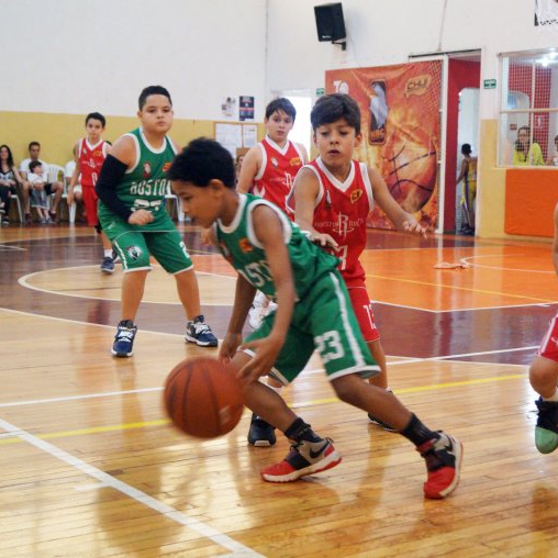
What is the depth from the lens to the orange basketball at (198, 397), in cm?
339.3
